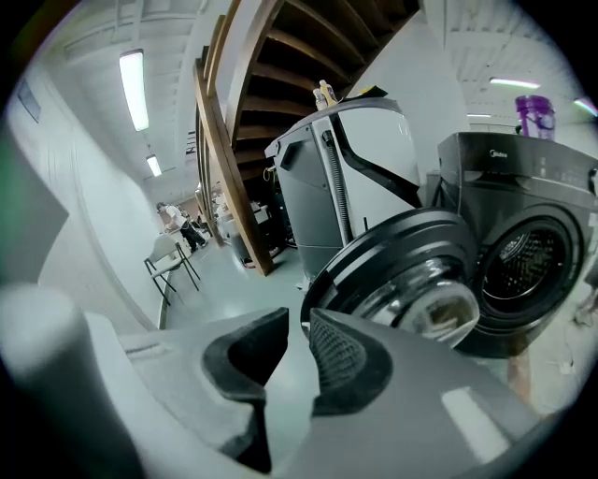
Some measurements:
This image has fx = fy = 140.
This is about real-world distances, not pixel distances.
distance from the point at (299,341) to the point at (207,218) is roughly 280.6 cm
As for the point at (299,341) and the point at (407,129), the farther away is the point at (299,341).
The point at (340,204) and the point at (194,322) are 156.6 cm apart.
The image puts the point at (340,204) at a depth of 56.6 cm.
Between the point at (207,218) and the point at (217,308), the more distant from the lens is the point at (207,218).
